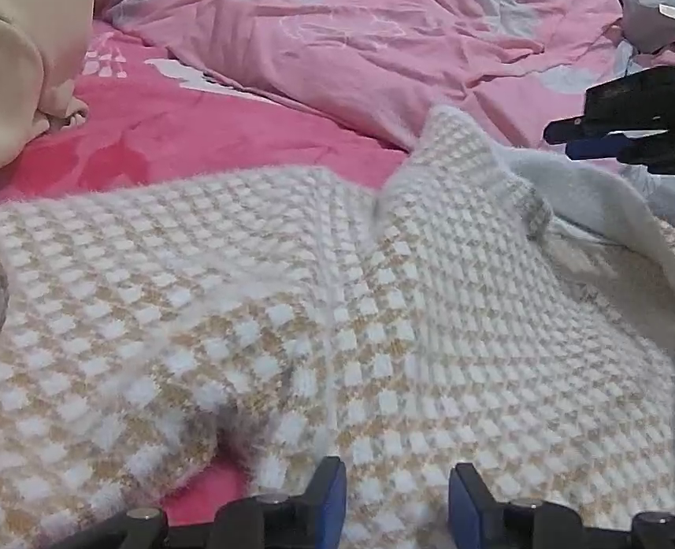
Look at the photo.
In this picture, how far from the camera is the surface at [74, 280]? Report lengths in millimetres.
190mm
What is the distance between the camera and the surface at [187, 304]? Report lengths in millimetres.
186mm
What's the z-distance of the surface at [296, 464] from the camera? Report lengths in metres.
0.152m
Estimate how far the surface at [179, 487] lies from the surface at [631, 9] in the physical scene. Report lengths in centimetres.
86.9cm
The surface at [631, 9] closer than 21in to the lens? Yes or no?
No
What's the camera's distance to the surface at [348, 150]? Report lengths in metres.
0.471m
